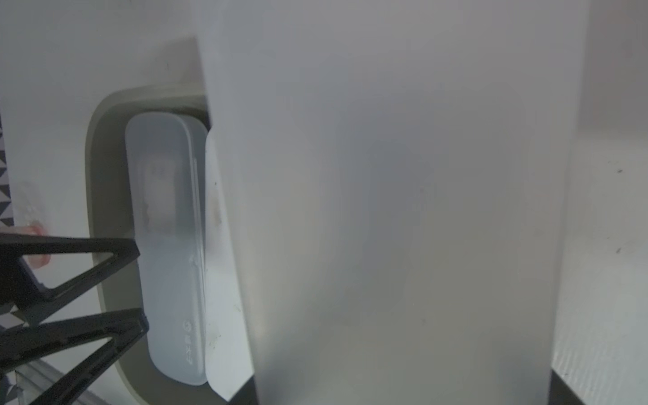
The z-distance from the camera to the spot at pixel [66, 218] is 454 millimeters.
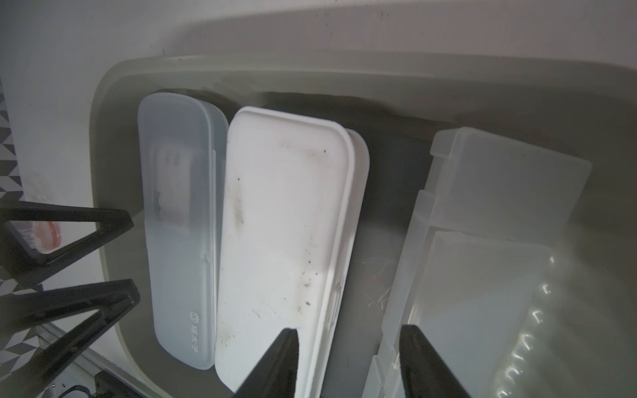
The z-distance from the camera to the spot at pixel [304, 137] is 116 millimeters.
